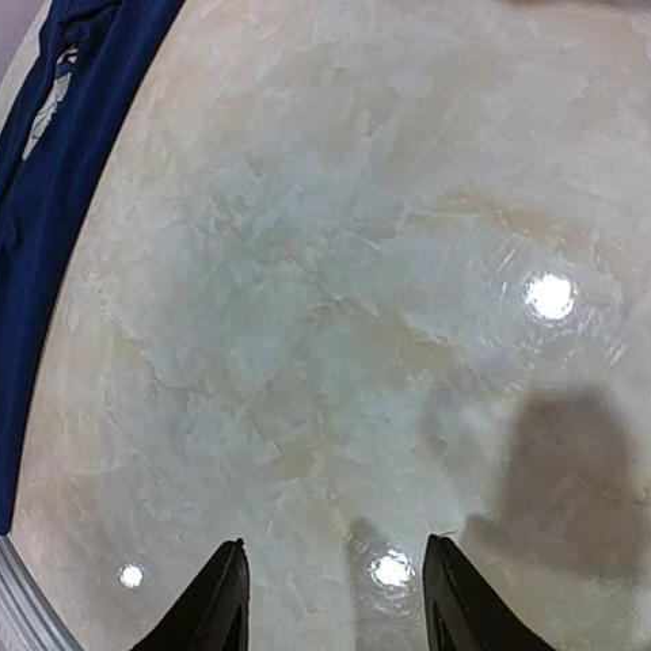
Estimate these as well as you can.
TCP lateral offset to the navy garment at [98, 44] = left: 0.168 m
the navy garment offset from fingertips along pointing direction = 0.262 m
Vertical end effector aim correction toward the navy garment (wrist cam) = up
